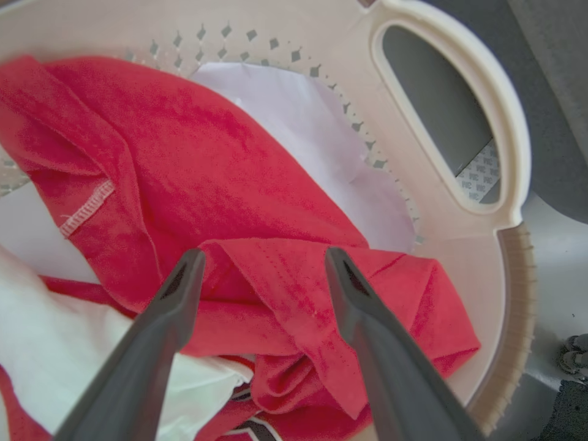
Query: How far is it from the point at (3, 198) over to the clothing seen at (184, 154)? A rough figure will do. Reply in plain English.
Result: The point at (3, 198) and the clothing seen at (184, 154) sit about 11 centimetres from each other.
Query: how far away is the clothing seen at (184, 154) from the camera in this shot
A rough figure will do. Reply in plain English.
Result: The clothing seen at (184, 154) appears at a camera distance of 15 centimetres.
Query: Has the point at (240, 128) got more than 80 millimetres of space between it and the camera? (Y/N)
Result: Y
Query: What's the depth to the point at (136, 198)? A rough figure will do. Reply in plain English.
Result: Measured from the camera, the point at (136, 198) is 14 centimetres away.
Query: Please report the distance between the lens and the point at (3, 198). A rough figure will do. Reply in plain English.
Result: The range from the camera to the point at (3, 198) is 15 centimetres.
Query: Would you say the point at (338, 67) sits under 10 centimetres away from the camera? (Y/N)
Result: N
